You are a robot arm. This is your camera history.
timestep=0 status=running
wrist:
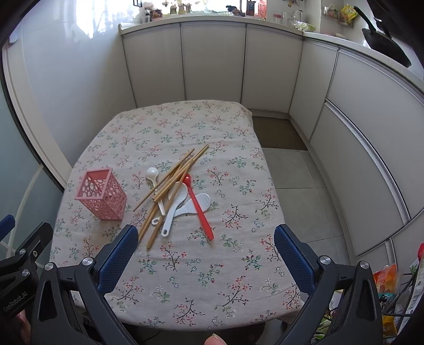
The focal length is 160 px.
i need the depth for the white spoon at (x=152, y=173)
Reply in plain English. Approximately 39.3 centimeters.
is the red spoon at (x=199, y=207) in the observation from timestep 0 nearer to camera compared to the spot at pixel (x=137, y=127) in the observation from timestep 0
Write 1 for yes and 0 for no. 1
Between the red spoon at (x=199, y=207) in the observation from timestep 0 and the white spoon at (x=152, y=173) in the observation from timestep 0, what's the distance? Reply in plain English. It's about 14.8 centimeters.
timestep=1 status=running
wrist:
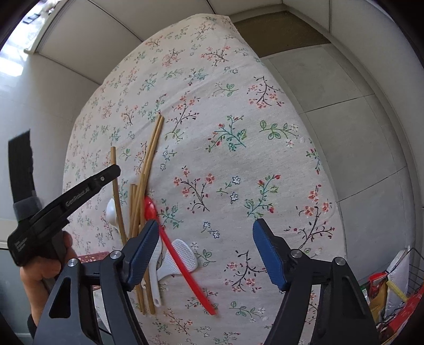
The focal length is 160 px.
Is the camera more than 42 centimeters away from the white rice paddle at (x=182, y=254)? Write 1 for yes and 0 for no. 0
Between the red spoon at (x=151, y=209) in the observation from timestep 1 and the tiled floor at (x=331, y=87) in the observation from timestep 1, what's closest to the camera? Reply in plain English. The red spoon sits closer.
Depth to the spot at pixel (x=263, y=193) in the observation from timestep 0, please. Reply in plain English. Around 36.6 centimeters.
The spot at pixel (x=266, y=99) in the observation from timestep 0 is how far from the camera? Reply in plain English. About 104.1 centimeters.
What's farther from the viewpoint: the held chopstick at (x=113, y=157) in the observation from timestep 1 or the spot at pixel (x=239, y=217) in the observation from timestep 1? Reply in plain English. It would be the held chopstick at (x=113, y=157) in the observation from timestep 1.
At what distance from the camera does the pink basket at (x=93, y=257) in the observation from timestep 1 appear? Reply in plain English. 21.6 centimeters from the camera.
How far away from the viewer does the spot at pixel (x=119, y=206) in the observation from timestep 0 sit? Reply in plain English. 31.7 centimeters.
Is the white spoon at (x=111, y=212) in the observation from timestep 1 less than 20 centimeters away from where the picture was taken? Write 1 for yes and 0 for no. 0
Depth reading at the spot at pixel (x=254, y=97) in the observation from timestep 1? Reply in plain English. About 17.4 centimeters from the camera.
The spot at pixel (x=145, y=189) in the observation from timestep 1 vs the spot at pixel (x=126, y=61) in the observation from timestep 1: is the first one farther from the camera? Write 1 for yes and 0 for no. 0
